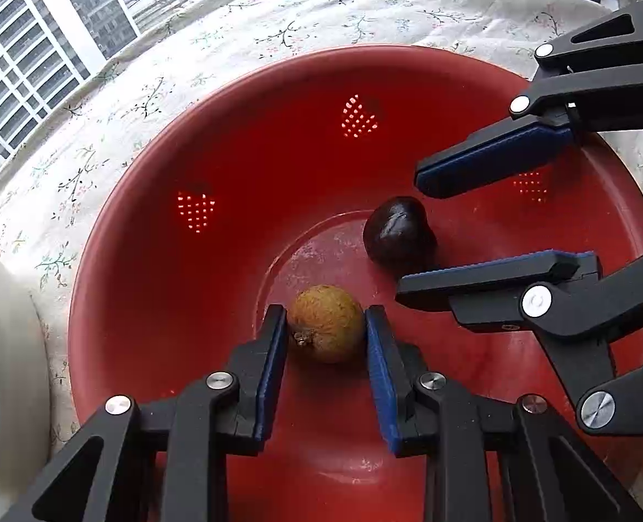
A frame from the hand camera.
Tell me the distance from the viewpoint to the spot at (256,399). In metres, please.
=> 0.076 metres
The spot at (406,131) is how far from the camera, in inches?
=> 5.3 inches
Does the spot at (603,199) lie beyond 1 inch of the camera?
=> Yes
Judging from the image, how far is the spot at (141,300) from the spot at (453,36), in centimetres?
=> 26.9 centimetres
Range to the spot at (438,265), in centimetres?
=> 13.8 centimetres
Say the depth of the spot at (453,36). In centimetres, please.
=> 20.6 centimetres
